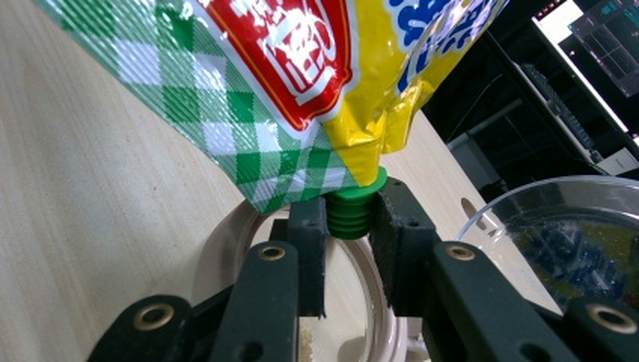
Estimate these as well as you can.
Pick the farther one: the spot at column 347, row 269 or the spot at column 214, row 208.
the spot at column 347, row 269
camera distance: the green ribbed screw cap less than the spot at column 262, row 139? True or false?
false
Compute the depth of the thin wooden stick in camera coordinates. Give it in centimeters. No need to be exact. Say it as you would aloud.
thin wooden stick not found
How far is the spot at column 326, row 308 from me, looking through this camera (centimeters)? No need to be exact. Say it as you would aloud.
twenty-two centimetres
